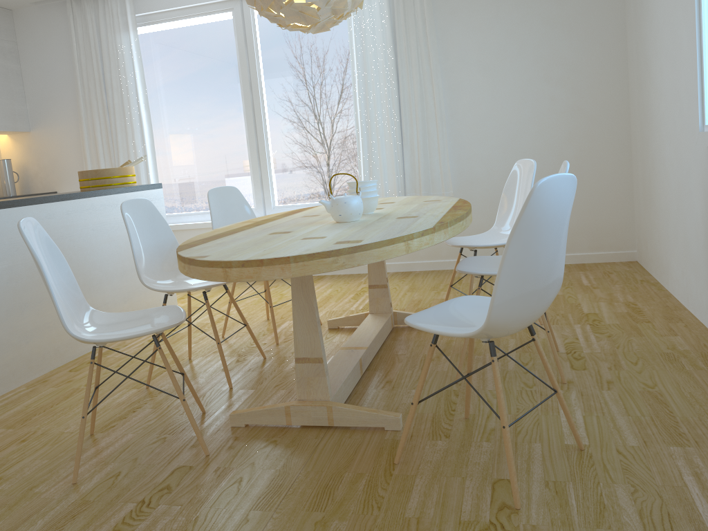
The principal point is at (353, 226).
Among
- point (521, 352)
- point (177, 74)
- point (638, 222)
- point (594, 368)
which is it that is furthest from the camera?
point (177, 74)

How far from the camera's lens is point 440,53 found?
4.90 m

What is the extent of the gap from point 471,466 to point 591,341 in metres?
1.34

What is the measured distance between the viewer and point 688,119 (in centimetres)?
310

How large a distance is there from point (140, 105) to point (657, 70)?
13.8 ft

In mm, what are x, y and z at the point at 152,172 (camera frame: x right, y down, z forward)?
(-1851, -499, 5620)

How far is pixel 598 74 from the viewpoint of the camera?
463 cm

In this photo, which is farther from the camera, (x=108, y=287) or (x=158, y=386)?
(x=108, y=287)

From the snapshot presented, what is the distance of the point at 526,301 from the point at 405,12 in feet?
12.1

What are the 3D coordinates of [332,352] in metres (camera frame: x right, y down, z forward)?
(-0.11, 0.66, 3.20)

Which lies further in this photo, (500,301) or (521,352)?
(521,352)

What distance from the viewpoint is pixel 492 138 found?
192 inches

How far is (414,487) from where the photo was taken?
72.3 inches

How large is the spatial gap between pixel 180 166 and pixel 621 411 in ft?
14.9

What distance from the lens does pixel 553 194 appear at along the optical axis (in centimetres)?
166

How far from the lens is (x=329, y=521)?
1706 millimetres

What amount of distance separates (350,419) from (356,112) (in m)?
3.30

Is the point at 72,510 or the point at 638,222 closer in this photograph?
the point at 72,510

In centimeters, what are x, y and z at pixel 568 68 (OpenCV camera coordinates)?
(164, -121, 468)

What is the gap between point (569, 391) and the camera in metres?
2.42

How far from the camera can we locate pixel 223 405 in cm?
262

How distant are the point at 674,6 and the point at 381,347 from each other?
2.37 metres

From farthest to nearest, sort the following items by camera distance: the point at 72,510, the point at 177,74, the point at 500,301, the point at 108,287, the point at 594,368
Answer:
the point at 177,74
the point at 108,287
the point at 594,368
the point at 72,510
the point at 500,301
